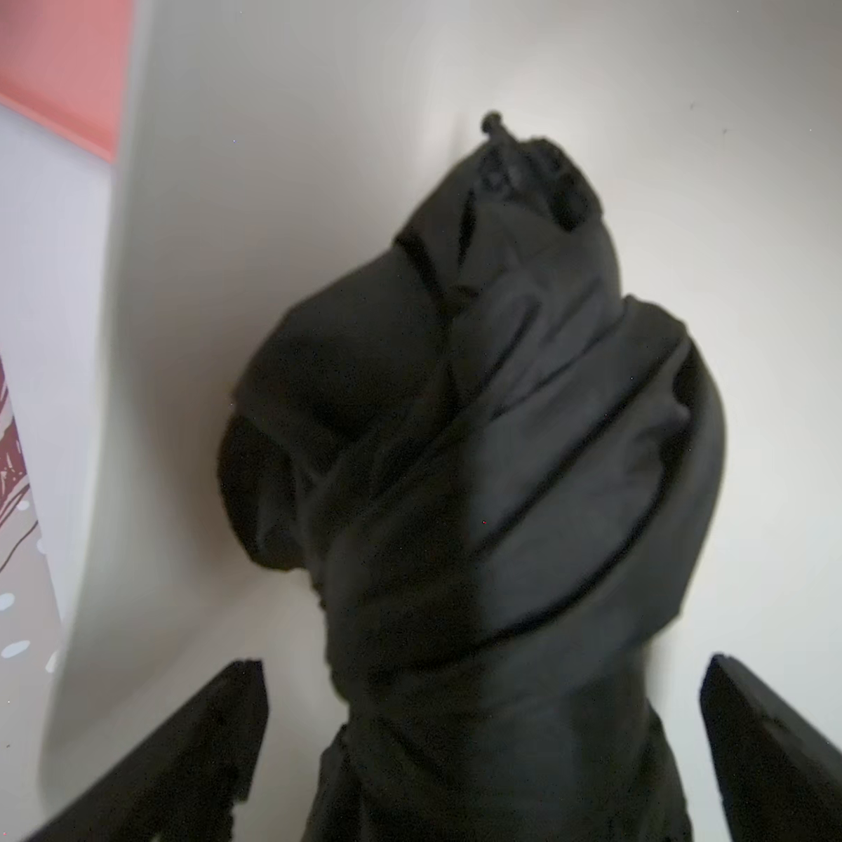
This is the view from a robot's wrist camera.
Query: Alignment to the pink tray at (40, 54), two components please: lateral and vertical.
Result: 151 mm left and 117 mm up.
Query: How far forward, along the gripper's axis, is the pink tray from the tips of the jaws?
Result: 132 mm.
